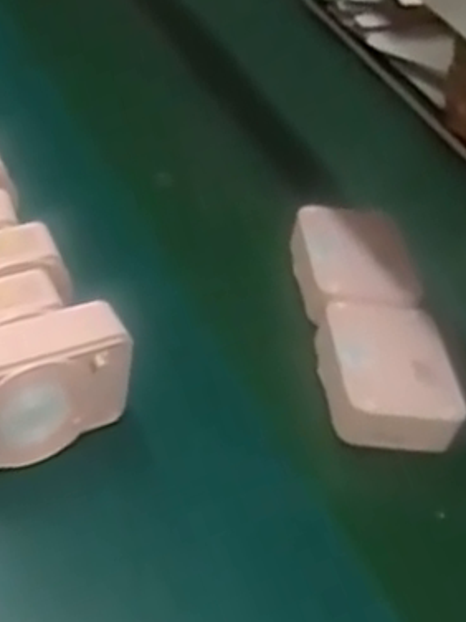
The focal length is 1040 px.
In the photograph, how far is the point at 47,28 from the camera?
4.318ft

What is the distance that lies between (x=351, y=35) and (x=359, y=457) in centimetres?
60.8

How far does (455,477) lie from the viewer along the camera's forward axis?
0.863 metres

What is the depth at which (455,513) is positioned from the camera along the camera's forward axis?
0.845 meters

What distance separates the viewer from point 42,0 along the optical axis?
1336mm

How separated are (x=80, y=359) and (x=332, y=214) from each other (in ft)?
1.170

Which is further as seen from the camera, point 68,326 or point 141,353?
point 141,353

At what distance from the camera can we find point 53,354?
0.746 metres

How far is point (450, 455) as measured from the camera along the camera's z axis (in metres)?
0.872

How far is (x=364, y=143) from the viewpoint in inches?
51.79

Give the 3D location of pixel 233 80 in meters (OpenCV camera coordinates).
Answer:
(0.002, -0.306, 1.363)

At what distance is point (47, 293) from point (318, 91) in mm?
640

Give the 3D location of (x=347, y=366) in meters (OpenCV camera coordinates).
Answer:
(0.090, 0.043, 0.862)

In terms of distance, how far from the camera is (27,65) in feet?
4.164

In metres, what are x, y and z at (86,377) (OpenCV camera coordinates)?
(-0.108, 0.049, 0.766)

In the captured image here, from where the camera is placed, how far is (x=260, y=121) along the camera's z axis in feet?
4.365

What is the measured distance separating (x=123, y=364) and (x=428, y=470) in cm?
26.0

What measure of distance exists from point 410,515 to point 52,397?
0.954 feet

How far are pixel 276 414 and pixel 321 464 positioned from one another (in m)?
0.056
